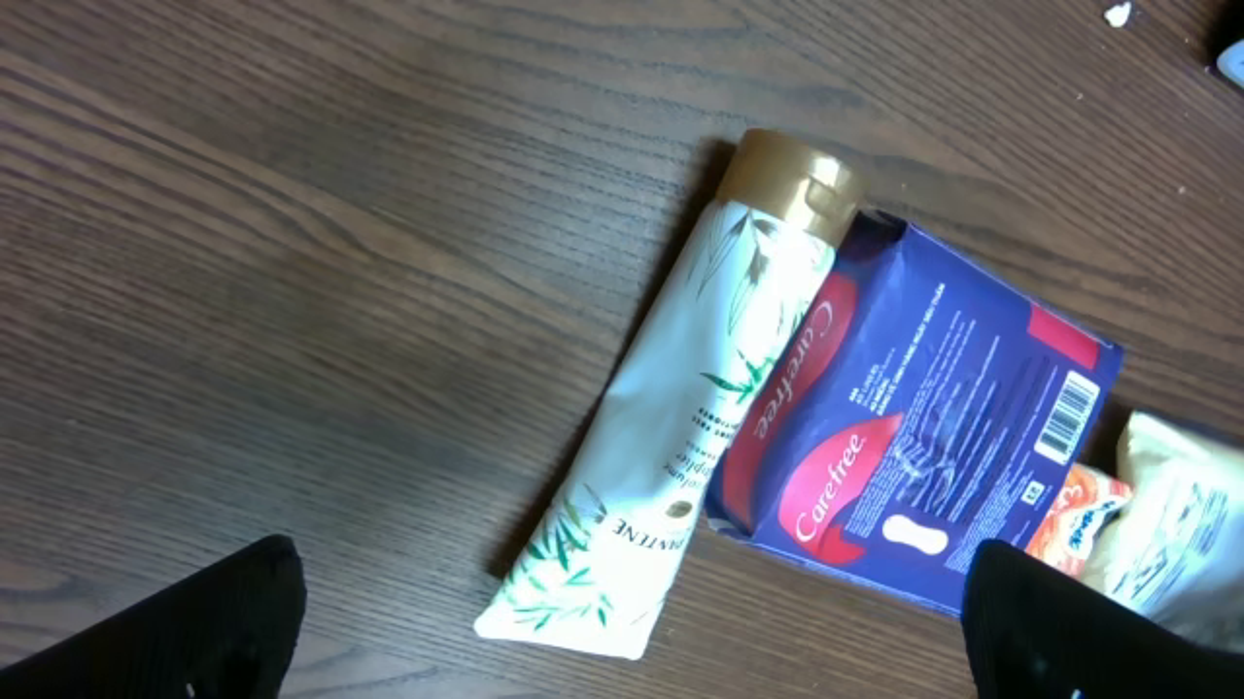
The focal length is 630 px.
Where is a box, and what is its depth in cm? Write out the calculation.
Position in the image: (897, 463)
Opposite edges: (834, 574), (1000, 282)
Apparent span = sqrt((1000 - 834)**2 + (574 - 282)**2) = 336 px
Real span ~ 11.7 cm
Distance from the camera = focal length * real span / apparent span = 630 * 11.7 / 336 = 21.9 cm
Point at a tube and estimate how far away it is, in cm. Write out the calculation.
Position in the image: (580, 595)
Opposite edges: (554, 645), (825, 156)
Apparent span = sqrt((825 - 554)**2 + (645 - 156)**2) = 559 px
Real span ~ 20.4 cm
Distance from the camera = focal length * real span / apparent span = 630 * 20.4 / 559 = 23.0 cm
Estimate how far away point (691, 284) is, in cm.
21.7
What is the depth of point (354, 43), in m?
0.208
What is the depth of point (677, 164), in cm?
23.9
